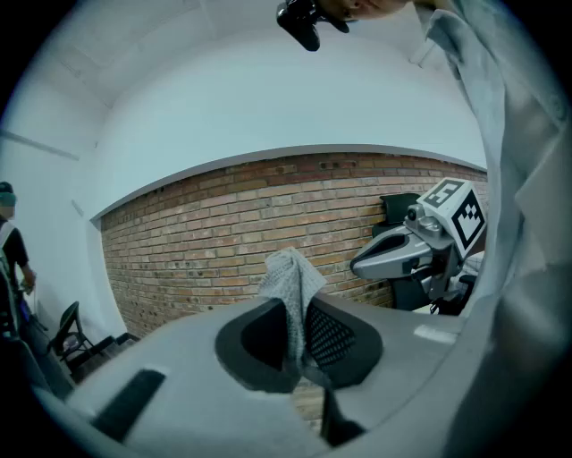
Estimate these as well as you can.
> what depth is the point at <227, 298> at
730 millimetres
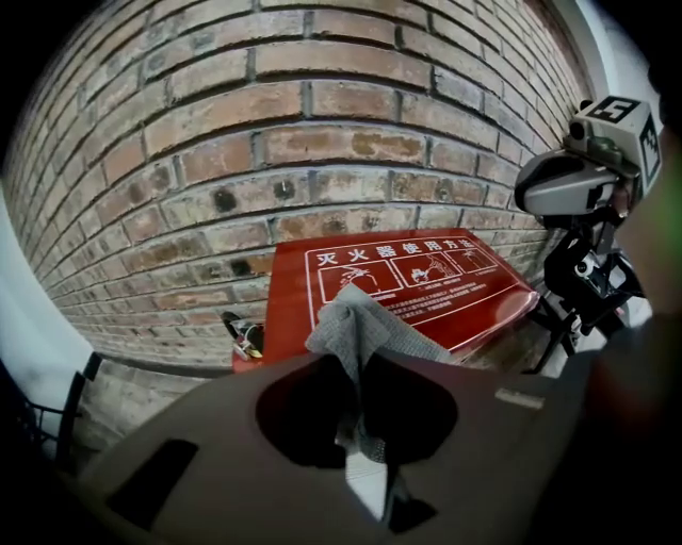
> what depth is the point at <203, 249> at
219 millimetres
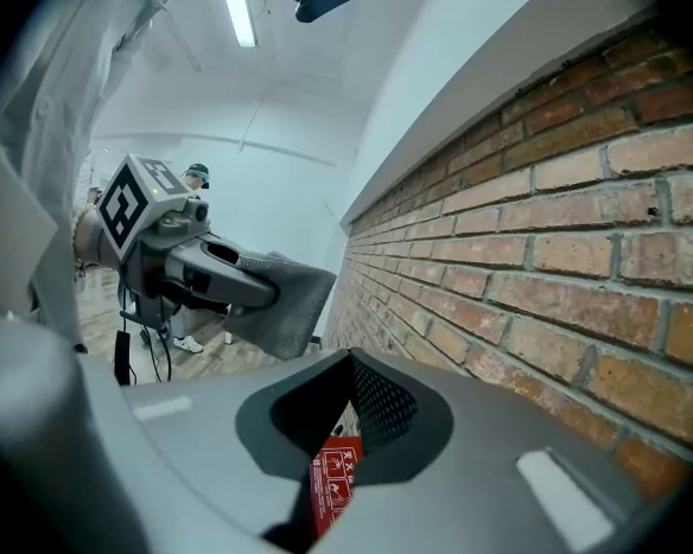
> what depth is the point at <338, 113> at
1874 millimetres
